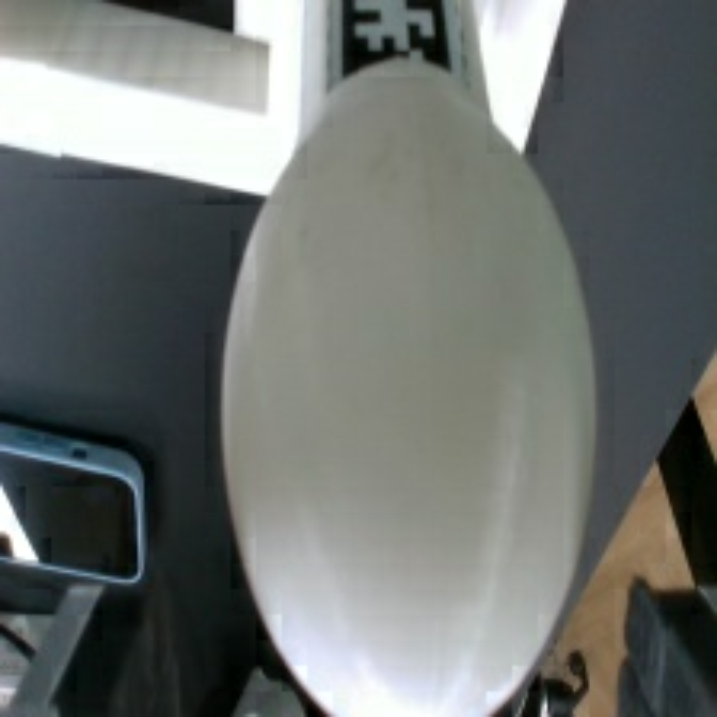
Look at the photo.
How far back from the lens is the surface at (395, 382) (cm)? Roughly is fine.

The surface at (395, 382) sits about 6 cm away.

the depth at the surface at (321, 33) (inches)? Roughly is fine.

About 4 in from the camera.

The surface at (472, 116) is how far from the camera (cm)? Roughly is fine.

The camera is 8 cm from the surface at (472, 116).

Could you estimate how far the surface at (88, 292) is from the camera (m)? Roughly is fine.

It's roughly 0.26 m from the lens.

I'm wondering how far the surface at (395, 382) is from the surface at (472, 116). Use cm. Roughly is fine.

It's about 3 cm.

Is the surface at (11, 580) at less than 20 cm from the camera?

No.

